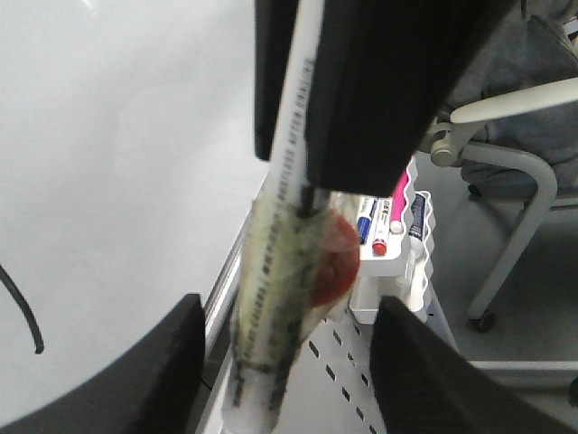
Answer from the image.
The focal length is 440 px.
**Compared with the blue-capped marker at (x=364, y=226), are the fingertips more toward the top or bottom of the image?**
bottom

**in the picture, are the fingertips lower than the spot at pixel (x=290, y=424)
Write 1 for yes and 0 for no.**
0

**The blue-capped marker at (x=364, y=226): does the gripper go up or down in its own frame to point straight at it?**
down

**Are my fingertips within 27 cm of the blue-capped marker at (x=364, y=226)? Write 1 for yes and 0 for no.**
0

